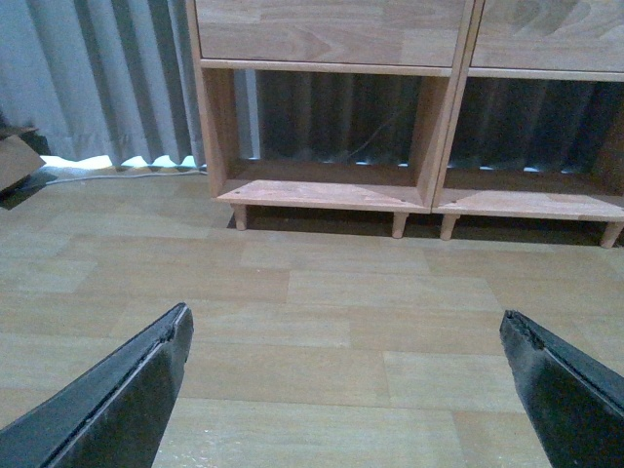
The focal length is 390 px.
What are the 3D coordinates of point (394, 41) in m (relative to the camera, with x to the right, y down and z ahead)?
(0.179, -0.429, 0.836)

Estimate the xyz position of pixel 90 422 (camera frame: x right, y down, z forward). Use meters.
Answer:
(-0.036, 0.030, 0.063)

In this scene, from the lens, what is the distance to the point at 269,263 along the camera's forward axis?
0.993 metres

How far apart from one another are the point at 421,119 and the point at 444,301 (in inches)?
20.37

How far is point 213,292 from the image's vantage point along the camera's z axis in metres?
0.896

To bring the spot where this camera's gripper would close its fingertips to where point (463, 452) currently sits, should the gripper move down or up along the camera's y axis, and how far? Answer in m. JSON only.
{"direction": "down", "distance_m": 0.313}

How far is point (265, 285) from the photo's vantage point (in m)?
0.925

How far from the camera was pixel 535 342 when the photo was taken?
8.8 centimetres

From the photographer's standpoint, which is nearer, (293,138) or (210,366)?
(210,366)

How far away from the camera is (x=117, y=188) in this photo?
1285 mm

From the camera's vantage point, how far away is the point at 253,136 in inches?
49.27

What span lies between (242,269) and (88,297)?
13.79 inches

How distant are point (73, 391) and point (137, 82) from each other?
136.0 cm

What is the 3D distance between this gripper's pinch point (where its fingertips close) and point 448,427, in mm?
651

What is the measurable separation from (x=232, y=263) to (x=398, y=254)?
0.438 meters

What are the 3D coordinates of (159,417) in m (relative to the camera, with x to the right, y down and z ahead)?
(-0.034, 0.040, 0.086)

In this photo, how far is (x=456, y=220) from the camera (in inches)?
46.78

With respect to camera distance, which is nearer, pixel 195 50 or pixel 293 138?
pixel 195 50

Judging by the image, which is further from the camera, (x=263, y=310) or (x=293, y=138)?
(x=293, y=138)

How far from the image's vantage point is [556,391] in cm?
8.2

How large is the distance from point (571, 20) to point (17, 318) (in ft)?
4.305

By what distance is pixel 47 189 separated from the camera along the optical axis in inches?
49.46

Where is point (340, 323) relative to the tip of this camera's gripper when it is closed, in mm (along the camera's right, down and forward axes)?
(53, 157, 731)

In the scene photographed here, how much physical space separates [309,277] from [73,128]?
3.199 feet

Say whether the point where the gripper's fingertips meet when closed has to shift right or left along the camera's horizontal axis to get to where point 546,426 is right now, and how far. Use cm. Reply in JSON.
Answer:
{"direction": "right", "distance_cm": 4.3}
